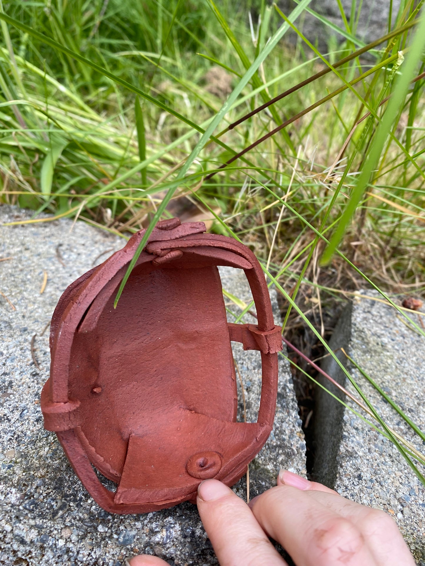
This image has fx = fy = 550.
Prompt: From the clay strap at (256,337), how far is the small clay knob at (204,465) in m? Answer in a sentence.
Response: The distance is about 0.046 metres.

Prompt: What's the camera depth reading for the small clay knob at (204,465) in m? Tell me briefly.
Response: Looks like 0.180 metres.

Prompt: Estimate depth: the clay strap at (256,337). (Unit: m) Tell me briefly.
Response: Approximately 0.188 metres.

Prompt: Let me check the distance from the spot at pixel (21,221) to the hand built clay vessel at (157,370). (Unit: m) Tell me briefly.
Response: Around 0.139 metres.

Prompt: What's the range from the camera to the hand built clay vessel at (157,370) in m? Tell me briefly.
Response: Close to 0.197 metres.

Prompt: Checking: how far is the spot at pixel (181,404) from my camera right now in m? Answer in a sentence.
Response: It's 0.199 metres away.

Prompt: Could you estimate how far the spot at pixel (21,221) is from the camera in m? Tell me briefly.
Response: About 0.291 metres.

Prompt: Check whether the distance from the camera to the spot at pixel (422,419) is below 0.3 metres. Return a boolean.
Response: true

